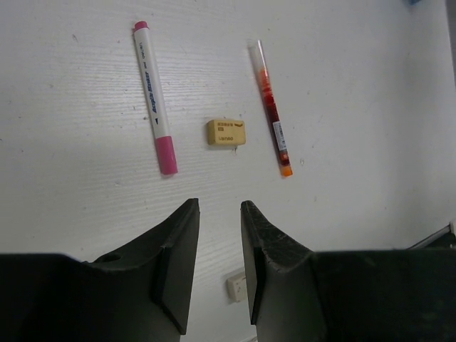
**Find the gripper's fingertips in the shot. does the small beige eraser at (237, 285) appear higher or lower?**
Lower

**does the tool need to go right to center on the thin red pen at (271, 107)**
Yes

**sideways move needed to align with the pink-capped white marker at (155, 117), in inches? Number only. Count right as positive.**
-2

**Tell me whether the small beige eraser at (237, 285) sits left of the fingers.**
No

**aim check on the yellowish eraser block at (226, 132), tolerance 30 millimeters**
No

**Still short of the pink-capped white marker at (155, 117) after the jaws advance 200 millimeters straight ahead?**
No

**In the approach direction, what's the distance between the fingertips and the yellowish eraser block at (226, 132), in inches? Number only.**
4

